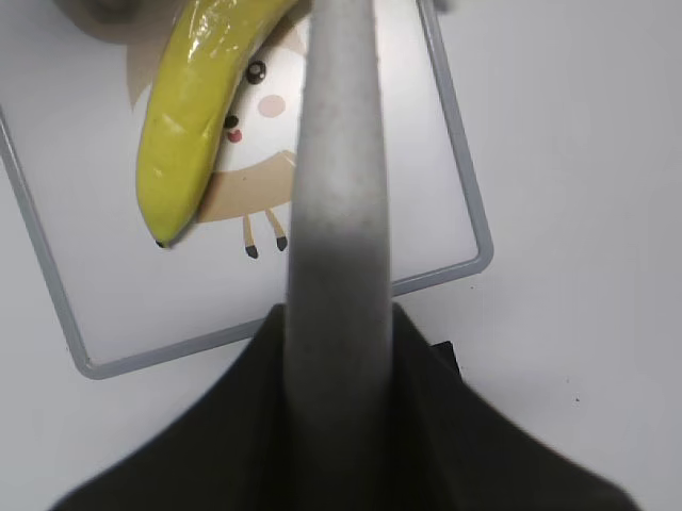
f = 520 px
Could you estimate how far the pale speckled knife handle at (337, 348) is from the fingertips of the gripper? Give it in centimeters. Tell me briefly.
=> The pale speckled knife handle at (337, 348) sits 4.4 centimetres from the gripper's fingertips.
